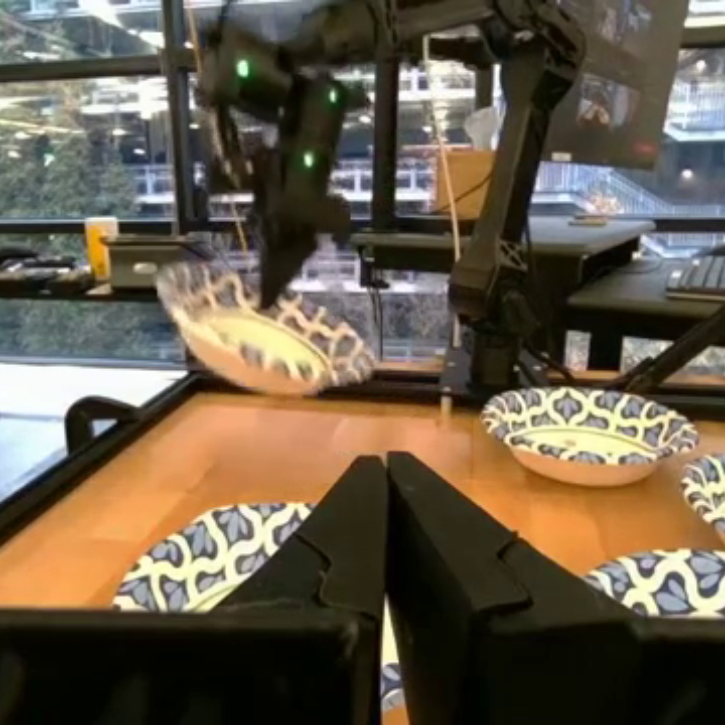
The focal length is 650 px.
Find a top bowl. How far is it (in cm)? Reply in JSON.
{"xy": [589, 436], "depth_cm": 63.8}
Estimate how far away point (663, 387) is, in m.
0.756
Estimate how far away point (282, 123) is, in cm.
56.4
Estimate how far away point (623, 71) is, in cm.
113.4
